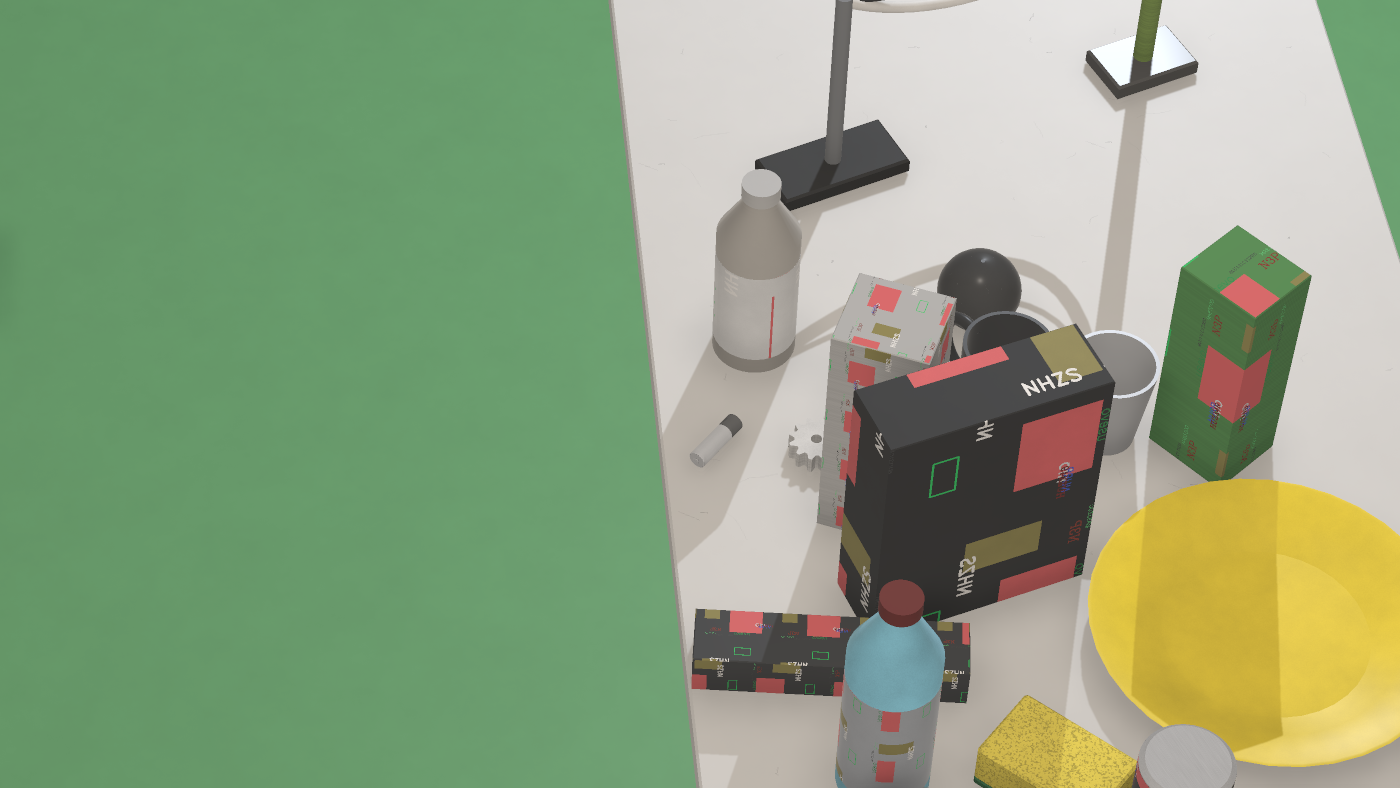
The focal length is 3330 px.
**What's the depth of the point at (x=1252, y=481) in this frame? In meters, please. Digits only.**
2.51

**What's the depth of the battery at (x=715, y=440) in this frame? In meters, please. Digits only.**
2.54

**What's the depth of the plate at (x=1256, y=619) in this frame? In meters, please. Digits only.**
2.45

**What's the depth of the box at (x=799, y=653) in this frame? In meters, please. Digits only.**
2.38

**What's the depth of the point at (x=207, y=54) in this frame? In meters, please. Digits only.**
4.14

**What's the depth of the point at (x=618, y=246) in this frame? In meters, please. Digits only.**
3.93

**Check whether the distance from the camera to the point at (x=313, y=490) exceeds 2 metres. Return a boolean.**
True

